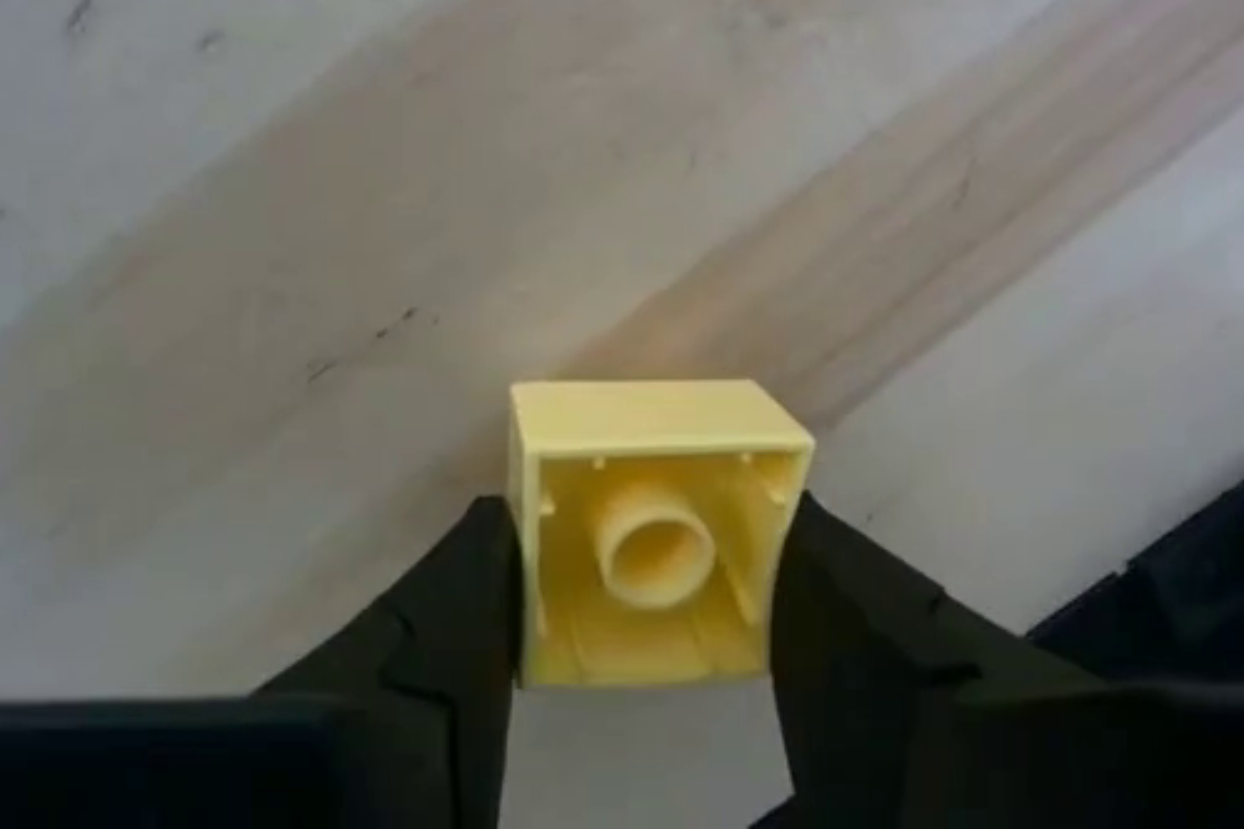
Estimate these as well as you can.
The physical width of the small yellow building block at (x=655, y=465) comes out to 0.029 meters.
The z-distance from the camera to the small yellow building block at (x=655, y=465) is 0.091 meters.
